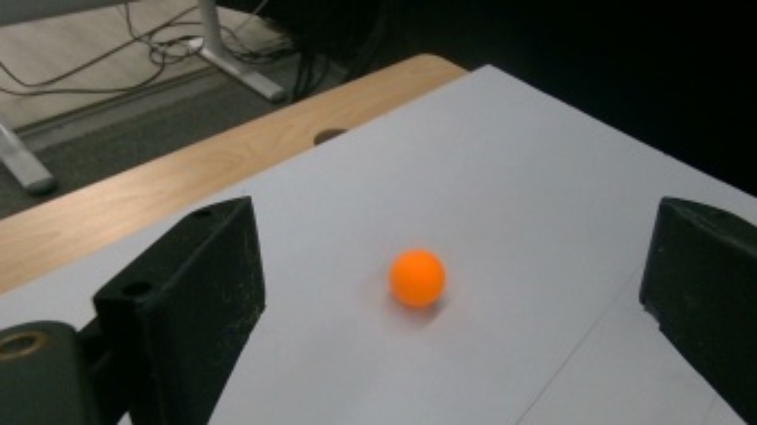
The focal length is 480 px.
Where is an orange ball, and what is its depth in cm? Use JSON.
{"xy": [417, 277], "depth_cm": 33.1}
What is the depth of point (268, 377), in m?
0.300
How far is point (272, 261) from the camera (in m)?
0.366
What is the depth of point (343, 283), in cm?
35.9
